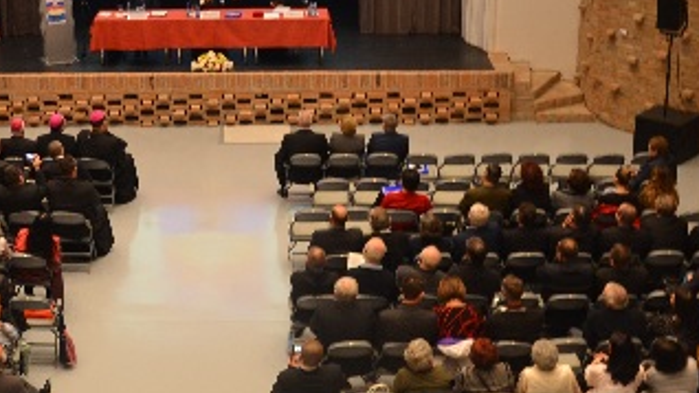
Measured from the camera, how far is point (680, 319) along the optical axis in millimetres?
11119

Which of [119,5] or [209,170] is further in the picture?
[119,5]

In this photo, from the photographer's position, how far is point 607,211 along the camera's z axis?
1352cm

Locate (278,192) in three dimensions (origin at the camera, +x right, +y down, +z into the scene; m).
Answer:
(-0.80, -0.05, 16.40)

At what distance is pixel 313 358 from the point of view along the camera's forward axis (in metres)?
10.2

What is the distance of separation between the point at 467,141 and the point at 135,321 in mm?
6795

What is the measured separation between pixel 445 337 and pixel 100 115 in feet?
18.9

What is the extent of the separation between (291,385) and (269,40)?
9.87m

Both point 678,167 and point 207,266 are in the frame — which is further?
point 678,167

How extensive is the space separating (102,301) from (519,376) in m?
4.60

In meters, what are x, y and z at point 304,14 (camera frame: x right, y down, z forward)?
(-0.61, -2.46, 19.72)

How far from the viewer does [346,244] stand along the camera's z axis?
12.8 metres

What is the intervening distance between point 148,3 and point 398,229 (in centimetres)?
782

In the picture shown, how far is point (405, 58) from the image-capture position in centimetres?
2026

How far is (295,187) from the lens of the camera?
16.4 meters

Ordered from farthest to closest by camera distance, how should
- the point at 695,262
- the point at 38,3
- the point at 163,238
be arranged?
the point at 38,3
the point at 163,238
the point at 695,262

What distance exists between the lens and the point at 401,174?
14.9 metres

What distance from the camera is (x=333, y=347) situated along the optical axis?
10674 mm

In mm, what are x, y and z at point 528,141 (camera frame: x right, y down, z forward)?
(2230, -690, 18672)

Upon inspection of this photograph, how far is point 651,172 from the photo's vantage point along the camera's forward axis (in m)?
14.4

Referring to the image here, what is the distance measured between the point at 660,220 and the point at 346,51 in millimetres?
8477

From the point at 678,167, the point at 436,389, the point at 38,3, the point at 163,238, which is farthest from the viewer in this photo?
the point at 38,3

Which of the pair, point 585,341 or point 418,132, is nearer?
point 585,341
